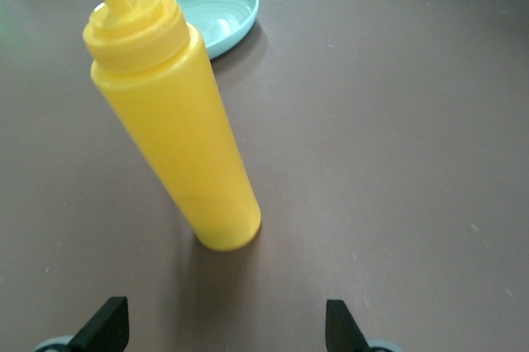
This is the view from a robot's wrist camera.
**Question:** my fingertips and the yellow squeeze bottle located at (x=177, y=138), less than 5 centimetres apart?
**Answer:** No

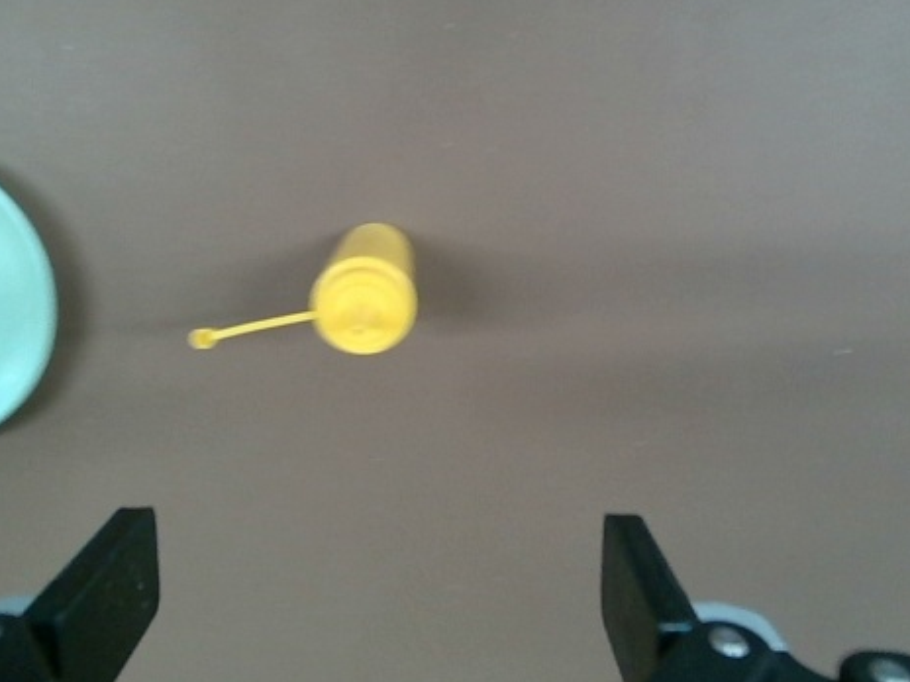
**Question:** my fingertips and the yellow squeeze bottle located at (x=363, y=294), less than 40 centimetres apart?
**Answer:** Yes

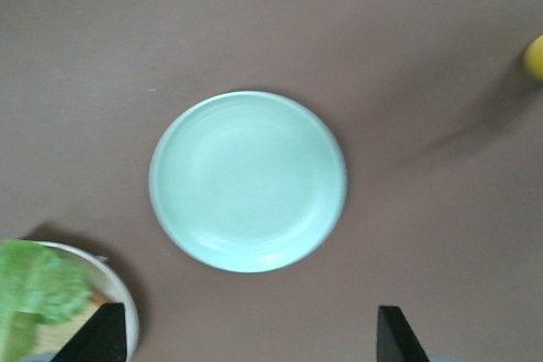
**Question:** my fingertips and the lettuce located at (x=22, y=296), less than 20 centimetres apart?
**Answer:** No

